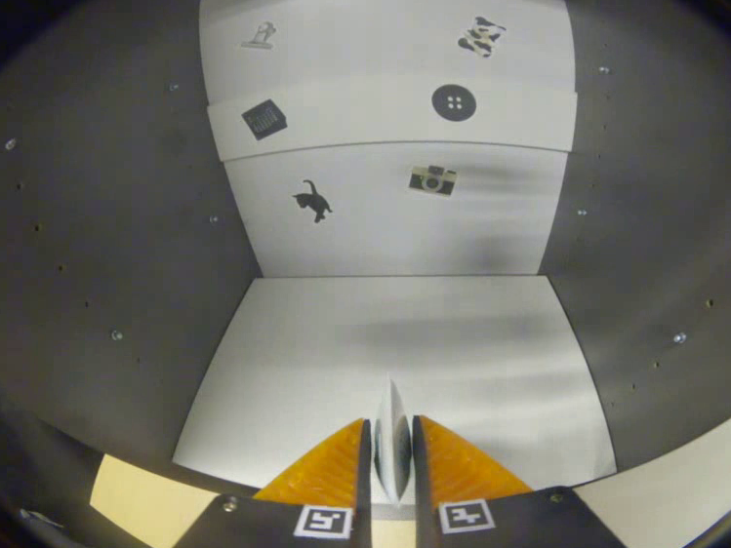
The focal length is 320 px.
Q: Identify the one closer to the camera: the sticker-dotted back wall at pixel (391,208) or the pale cabinet floor at pixel (391,354).
A: pale cabinet floor
Q: Measure the straight-line distance from the pale cabinet floor at pixel (391,354) to the sticker-dotted back wall at pixel (391,208). In m, please. Leave out the unit.
A: 0.166
Q: Report the depth value at the spot at (483,114). In m, please. Leave out the unit.
A: 0.244
Q: Does the spot at (175,122) sit beyond the 0.32 m mark from the camera? Yes or no?
A: No
Q: Is the spot at (353,115) less than 0.2 m away from where the picture was taken? Yes or no?
A: No
Q: Can you tell if the spot at (432,401) is more than 0.11 m away from the camera? Yes or no?
A: Yes
Q: Is the spot at (355,299) nearer than 0.8 m to the camera or not? Yes or no?
A: Yes
